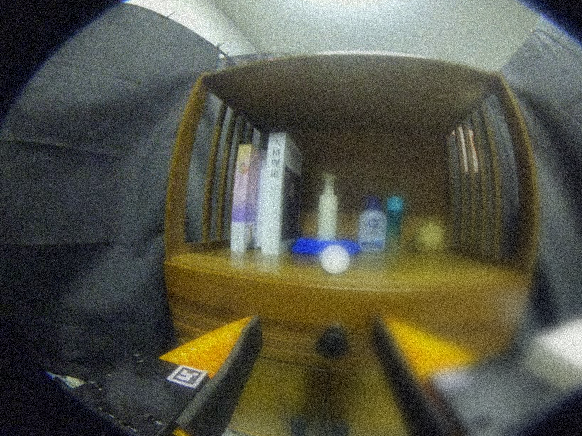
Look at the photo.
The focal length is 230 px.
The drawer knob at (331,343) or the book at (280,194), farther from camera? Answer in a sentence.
I'd go with the book.
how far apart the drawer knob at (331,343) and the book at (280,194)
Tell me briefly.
Straight line: 12.4 inches.
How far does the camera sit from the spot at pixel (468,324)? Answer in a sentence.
It's roughly 8.0 inches from the lens.
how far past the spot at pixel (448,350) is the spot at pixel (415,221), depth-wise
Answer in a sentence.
It's 18.9 inches deeper.
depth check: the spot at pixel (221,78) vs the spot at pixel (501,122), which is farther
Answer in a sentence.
The spot at pixel (501,122) is further away.
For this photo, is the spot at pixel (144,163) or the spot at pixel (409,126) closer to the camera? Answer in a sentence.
The closer one is the spot at pixel (409,126).
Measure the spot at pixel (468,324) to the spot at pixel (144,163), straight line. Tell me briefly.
Around 43.9 inches.
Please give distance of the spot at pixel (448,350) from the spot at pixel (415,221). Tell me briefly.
About 21.5 inches, straight-line.
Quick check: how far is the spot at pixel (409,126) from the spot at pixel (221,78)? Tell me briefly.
About 19.1 inches.
